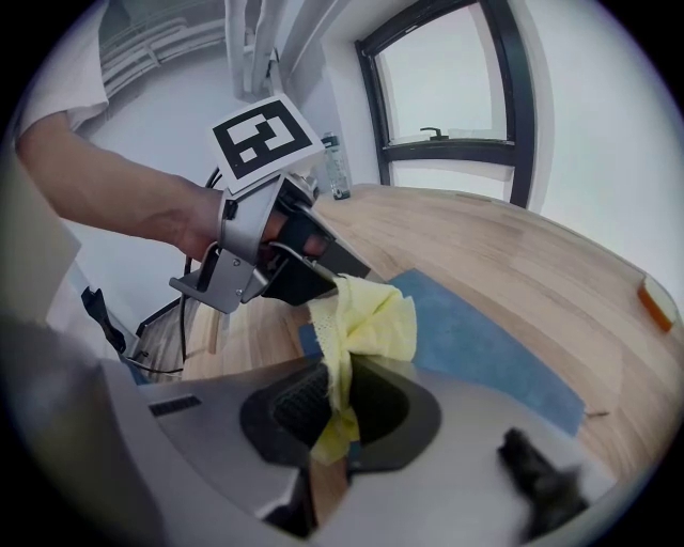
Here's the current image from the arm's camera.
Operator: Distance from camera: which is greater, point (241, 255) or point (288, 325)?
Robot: point (288, 325)
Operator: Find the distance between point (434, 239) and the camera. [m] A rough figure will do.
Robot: 0.24 metres
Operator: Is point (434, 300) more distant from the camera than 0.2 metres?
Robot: no
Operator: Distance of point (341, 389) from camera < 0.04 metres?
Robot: no
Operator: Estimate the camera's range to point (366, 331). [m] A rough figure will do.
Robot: 0.10 metres
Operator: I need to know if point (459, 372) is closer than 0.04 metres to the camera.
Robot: no
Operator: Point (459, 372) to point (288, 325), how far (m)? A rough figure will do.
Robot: 0.16 metres
